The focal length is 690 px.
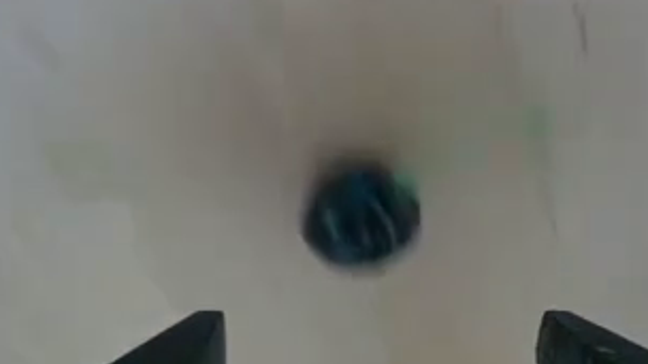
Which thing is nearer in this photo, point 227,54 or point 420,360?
point 227,54

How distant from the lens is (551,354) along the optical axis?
0.100 meters

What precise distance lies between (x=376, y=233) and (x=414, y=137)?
24 millimetres

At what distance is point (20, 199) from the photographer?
16.9 cm

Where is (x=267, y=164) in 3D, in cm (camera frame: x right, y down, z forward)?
(-1.4, -0.4, 16.6)

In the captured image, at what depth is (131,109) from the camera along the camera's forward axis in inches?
6.38

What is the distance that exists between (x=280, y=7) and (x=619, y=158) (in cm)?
8.7

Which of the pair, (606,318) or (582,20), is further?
(606,318)

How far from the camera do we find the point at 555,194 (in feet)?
0.548

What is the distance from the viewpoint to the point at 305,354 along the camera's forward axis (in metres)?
0.181

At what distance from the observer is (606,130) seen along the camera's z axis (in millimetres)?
162

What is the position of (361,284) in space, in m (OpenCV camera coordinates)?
(0.009, 0.026, 0.174)

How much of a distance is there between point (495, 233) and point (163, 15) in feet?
0.308

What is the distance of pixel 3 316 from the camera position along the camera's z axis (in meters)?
0.178

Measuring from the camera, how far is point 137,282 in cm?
17.5

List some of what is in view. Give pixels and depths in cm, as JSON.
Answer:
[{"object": "dark berry", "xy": [361, 218], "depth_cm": 16.0}]

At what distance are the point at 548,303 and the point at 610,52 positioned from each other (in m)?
0.064
